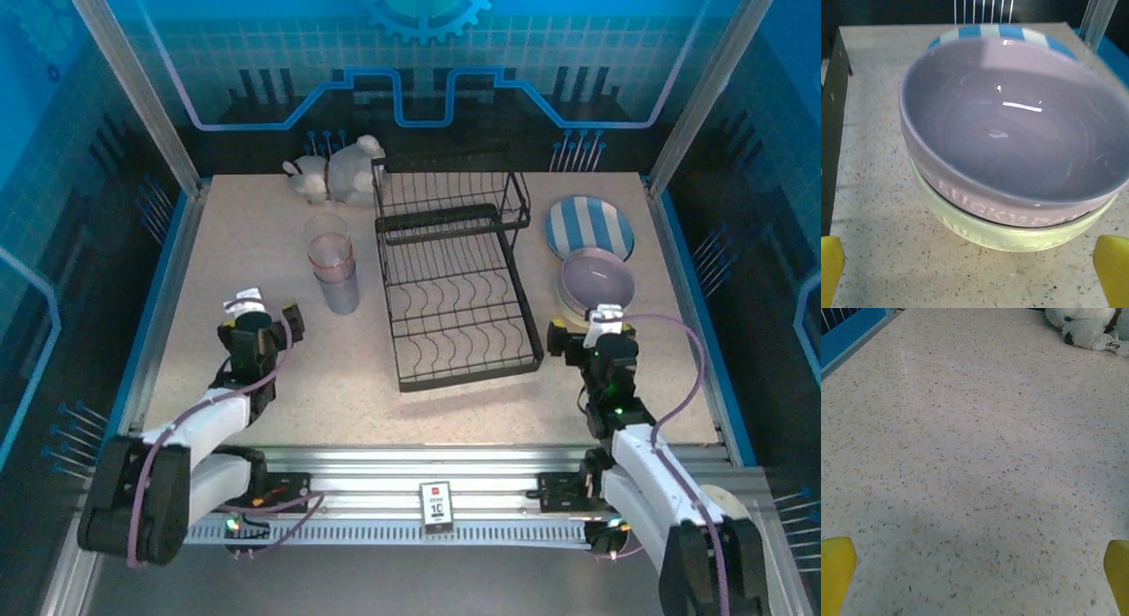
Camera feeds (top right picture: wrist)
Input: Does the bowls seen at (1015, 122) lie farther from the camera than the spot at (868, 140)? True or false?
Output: false
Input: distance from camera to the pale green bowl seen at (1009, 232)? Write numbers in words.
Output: one hundred thirty-seven millimetres
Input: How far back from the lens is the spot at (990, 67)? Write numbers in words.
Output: two hundred fourteen millimetres
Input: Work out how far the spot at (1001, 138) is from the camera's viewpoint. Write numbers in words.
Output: two hundred nineteen millimetres
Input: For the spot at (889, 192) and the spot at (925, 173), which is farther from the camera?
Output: the spot at (889, 192)
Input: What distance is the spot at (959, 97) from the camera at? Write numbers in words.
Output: two hundred eleven millimetres
